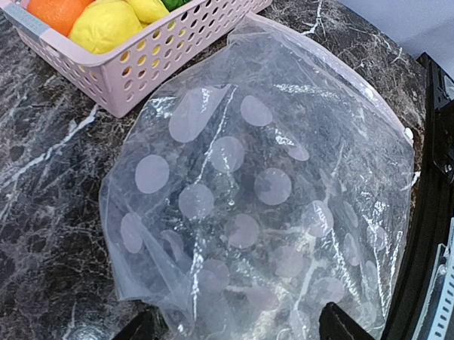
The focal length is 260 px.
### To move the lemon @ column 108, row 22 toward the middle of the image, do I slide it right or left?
right

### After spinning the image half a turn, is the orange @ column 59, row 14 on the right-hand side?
yes

